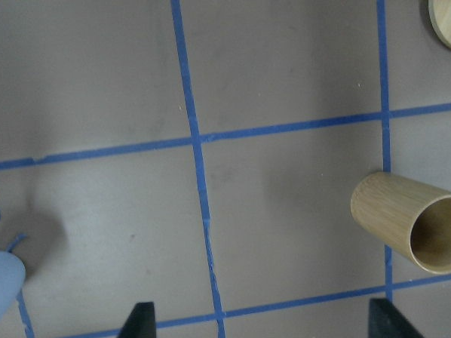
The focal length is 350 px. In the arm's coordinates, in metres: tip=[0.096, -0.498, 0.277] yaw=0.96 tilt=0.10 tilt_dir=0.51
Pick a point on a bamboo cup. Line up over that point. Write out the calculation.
Bamboo cup: pixel (388, 204)
Spot straight below the gripper: (223, 193)
Error right in the picture ≈ 0.171 m
Error up in the picture ≈ -0.004 m
Picture right, in the arm's axes = (cos(yaw), sin(yaw)) = (cos(0.96), sin(0.96)) = (0.574, 0.819)
Picture up, in the arm's axes = (-sin(yaw), cos(yaw)) = (-0.819, 0.574)
Move = error right × picture right + error up × picture up = 0.171 × (0.574, 0.819) + (-0.004) × (-0.819, 0.574) = (0.101, 0.138) m
Target = tip + move = (0.096, -0.498) + (0.101, 0.138) = (0.197, -0.360) m
Length of the move = √(0.101² + 0.138²) = 0.171 m
Already lined up (within 0.02 m)? 0.171 ≥ 0.02, so no
